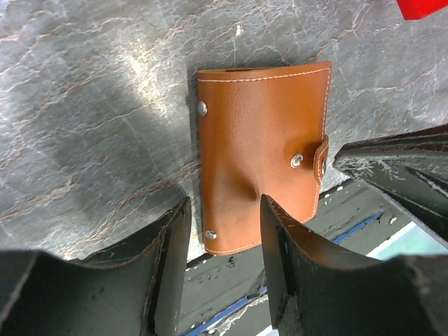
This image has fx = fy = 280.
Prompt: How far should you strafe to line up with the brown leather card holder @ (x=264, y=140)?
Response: right by 2.1 centimetres

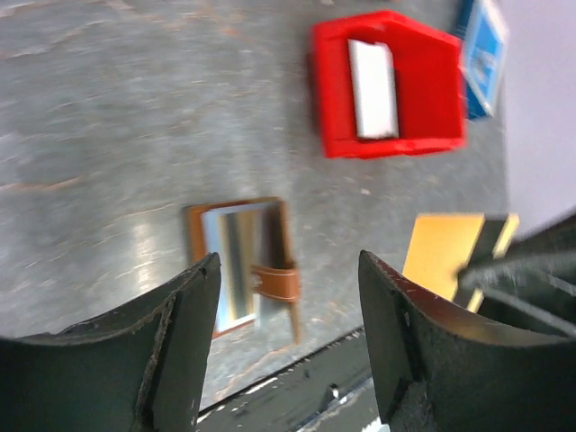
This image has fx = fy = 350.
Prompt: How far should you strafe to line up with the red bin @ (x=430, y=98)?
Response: right by 16.5 centimetres

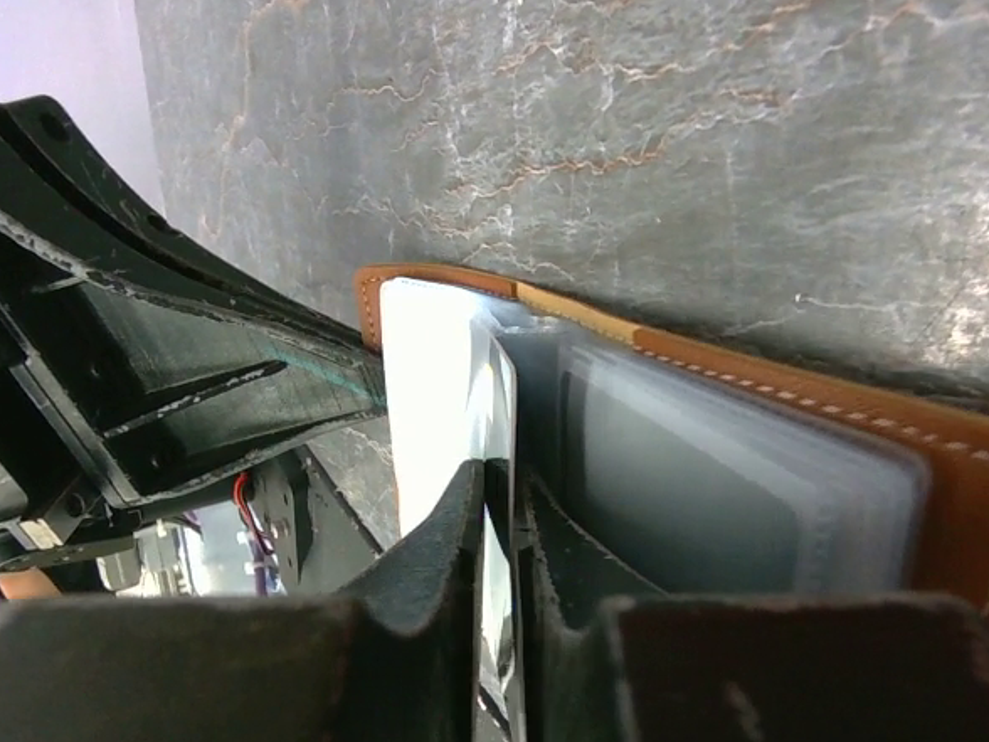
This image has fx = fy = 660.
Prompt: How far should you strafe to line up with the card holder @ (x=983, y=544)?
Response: right by 5.2 centimetres

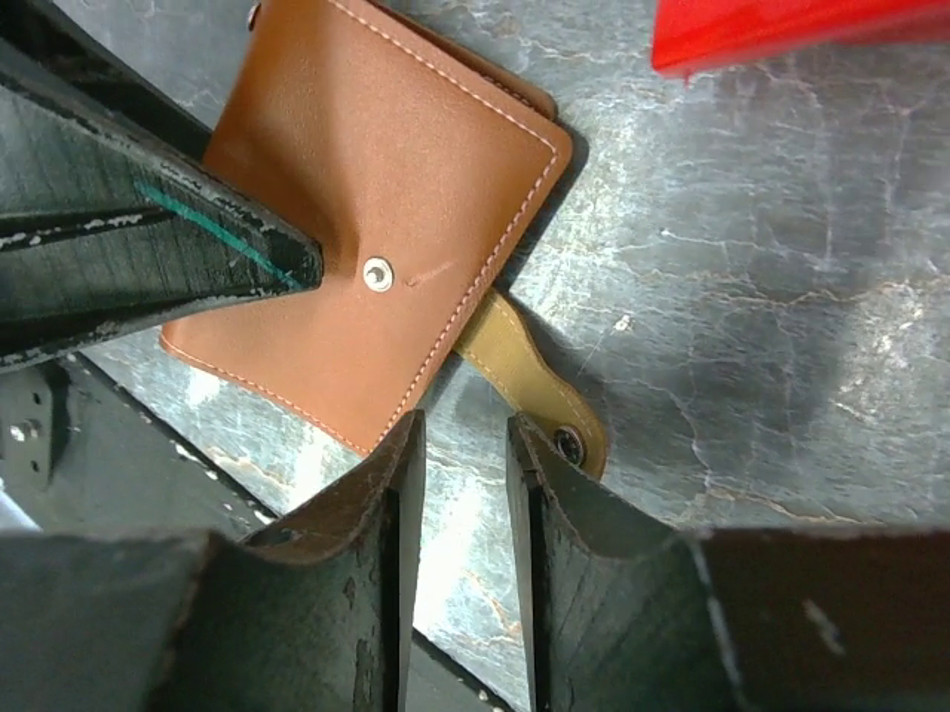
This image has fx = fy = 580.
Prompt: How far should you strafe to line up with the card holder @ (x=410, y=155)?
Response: left by 1.2 centimetres

